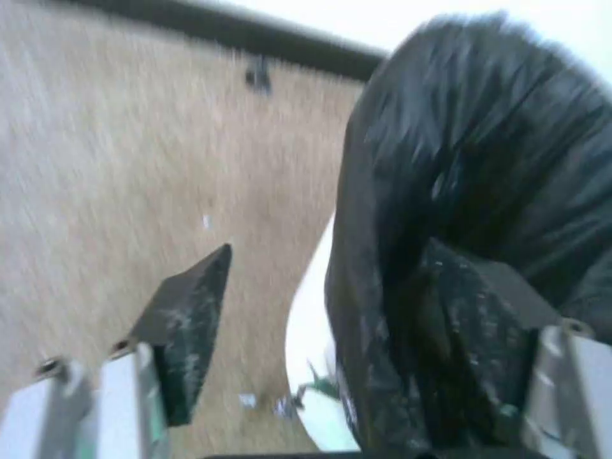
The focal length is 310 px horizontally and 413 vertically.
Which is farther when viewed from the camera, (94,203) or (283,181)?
(283,181)

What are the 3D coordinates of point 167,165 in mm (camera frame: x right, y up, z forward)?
(-182, 67, 410)

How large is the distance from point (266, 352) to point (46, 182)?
0.30 metres

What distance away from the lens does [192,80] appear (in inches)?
17.93

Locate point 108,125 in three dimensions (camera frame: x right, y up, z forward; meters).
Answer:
(-0.257, 0.106, 0.404)

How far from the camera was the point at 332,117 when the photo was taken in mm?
513

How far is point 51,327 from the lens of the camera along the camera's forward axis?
0.33 m

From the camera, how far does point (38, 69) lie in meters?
0.40

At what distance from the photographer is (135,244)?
0.37m

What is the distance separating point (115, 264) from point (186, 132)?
162 millimetres

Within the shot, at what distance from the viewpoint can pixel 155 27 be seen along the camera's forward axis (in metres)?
0.45

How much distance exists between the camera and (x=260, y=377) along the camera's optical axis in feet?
1.21

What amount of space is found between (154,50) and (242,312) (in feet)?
1.04

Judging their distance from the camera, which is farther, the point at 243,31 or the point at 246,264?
the point at 243,31

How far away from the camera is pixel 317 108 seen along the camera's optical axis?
0.51 metres

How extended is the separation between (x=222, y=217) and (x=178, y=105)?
14.2 centimetres

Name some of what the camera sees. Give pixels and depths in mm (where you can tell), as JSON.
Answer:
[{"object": "bag", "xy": [472, 166]}, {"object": "cream wall", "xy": [542, 19], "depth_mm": 465}]
